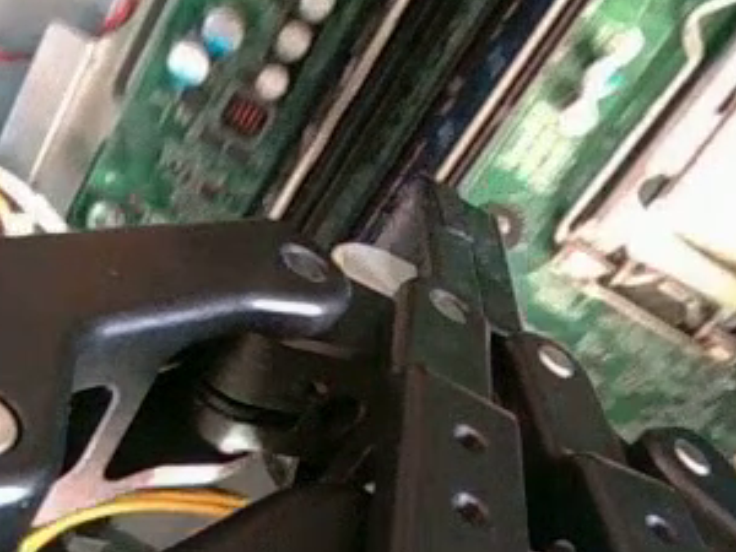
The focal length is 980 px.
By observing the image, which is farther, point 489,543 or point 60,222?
point 60,222

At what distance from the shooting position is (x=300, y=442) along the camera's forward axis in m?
0.114

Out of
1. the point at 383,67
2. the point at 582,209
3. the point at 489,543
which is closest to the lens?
the point at 489,543

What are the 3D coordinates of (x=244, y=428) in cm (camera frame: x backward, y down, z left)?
(-11.3, 1.8, 1.4)

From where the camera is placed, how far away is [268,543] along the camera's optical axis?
80 millimetres

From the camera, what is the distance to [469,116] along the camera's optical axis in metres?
0.198

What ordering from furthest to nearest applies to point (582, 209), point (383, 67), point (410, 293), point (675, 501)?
point (582, 209)
point (383, 67)
point (410, 293)
point (675, 501)

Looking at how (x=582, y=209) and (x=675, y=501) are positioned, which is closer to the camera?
(x=675, y=501)

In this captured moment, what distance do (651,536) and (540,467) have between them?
0.019 meters

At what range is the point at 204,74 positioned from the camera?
0.192m

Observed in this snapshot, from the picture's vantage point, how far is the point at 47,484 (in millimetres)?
74

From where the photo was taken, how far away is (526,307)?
22.1 centimetres

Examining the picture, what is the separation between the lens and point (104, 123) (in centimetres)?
21.2

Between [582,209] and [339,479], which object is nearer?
[339,479]

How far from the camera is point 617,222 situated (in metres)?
0.207

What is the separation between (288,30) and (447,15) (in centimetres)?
3.0

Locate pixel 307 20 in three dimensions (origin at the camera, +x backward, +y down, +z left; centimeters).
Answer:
(-18.5, -4.8, 1.1)

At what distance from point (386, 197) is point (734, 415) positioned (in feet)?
0.332

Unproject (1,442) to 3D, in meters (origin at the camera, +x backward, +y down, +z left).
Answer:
(-0.073, 0.013, 0.028)

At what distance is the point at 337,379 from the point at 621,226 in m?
0.112

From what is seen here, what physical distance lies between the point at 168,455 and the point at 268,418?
0.012 meters

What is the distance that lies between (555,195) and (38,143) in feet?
0.371

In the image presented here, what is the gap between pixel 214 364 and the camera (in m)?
0.112
